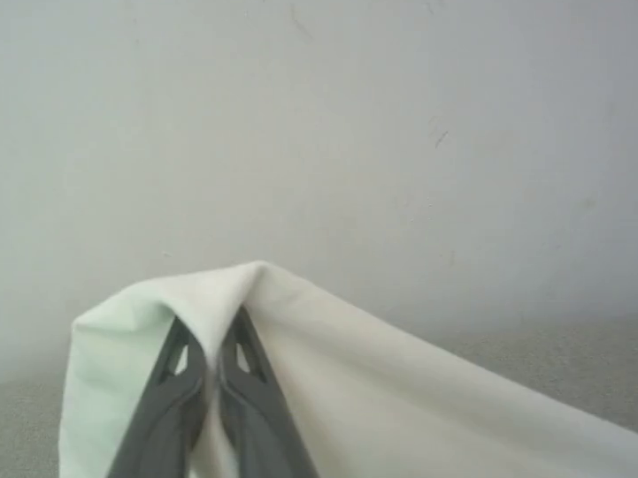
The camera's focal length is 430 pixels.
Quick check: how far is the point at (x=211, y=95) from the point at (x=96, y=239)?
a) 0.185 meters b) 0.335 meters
a
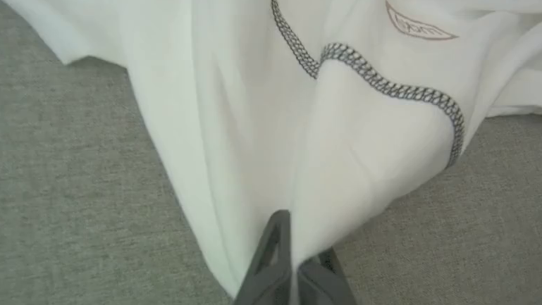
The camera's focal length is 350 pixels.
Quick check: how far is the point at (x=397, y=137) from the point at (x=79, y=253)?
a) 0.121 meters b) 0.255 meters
a
